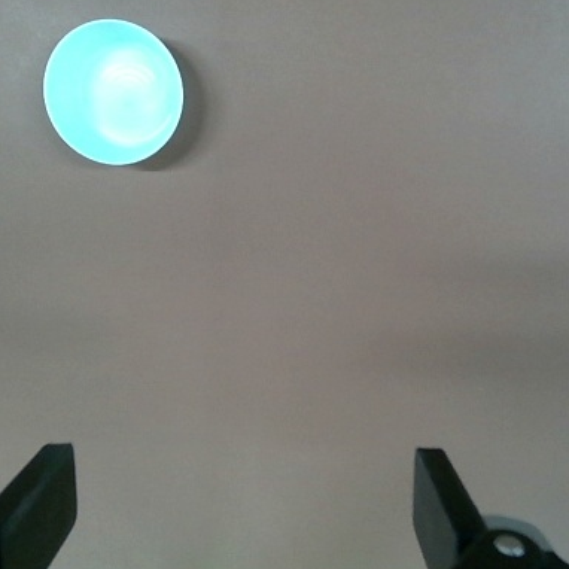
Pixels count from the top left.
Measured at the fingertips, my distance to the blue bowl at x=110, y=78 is 17.2 inches.
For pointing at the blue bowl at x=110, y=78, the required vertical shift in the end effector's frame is up.
